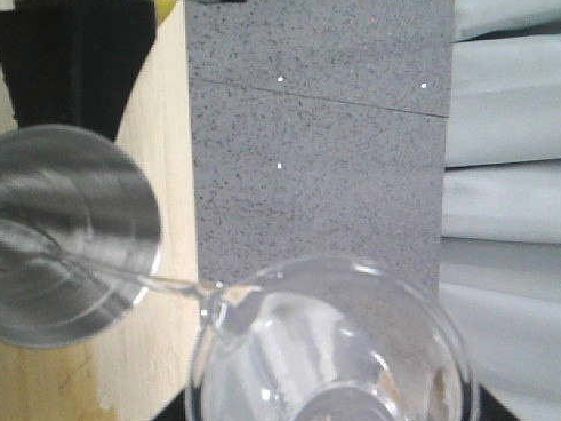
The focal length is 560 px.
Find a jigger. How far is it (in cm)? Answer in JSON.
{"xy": [57, 230], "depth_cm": 13.7}
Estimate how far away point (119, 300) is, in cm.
13.3
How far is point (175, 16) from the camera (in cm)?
29.4
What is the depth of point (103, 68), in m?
0.134
